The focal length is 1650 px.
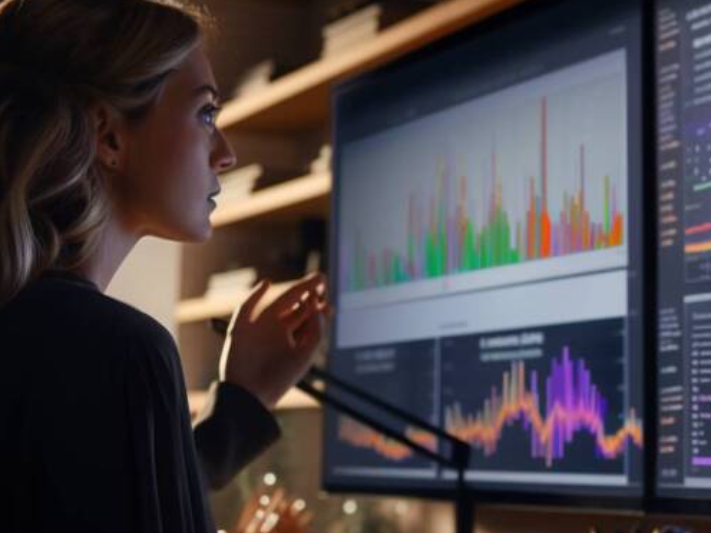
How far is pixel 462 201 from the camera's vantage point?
97.6 inches

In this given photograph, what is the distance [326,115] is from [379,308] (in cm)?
84

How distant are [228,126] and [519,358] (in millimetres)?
1391

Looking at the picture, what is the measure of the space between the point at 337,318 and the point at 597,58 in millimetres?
861

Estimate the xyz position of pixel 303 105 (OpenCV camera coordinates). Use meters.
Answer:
(-0.10, -0.32, 3.34)

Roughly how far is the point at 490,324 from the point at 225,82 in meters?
1.47

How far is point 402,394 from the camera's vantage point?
2.63m

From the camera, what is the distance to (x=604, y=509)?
82.7 inches

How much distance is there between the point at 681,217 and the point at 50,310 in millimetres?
946

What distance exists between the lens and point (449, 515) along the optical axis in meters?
3.15

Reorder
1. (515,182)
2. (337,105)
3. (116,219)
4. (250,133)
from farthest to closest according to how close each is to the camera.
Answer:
(250,133)
(337,105)
(515,182)
(116,219)

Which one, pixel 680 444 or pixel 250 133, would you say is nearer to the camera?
pixel 680 444

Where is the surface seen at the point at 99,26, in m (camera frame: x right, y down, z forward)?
(-0.22, -0.21, 1.45)

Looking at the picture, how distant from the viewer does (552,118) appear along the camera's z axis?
2261mm

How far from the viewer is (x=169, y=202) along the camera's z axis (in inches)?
59.2

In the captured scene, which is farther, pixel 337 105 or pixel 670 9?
pixel 337 105

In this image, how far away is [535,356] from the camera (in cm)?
227

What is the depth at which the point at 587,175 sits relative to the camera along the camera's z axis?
7.09 feet

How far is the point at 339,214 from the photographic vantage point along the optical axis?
287 cm

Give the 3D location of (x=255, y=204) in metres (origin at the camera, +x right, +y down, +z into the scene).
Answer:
(-0.20, -0.13, 3.34)

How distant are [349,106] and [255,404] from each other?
1096 mm

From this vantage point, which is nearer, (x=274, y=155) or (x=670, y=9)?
(x=670, y=9)

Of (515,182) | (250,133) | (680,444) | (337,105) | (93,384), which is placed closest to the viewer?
(93,384)
